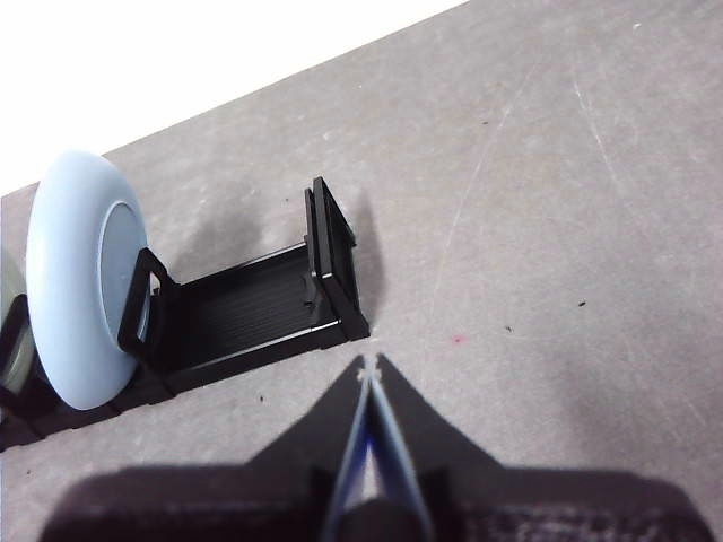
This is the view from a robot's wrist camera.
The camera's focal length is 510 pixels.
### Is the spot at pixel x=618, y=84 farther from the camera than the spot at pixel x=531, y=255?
yes

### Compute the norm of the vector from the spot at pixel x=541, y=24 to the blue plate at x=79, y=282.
approximately 0.570 metres

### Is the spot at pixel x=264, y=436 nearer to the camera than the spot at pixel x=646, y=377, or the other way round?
the spot at pixel x=646, y=377

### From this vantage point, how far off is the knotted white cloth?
not in view

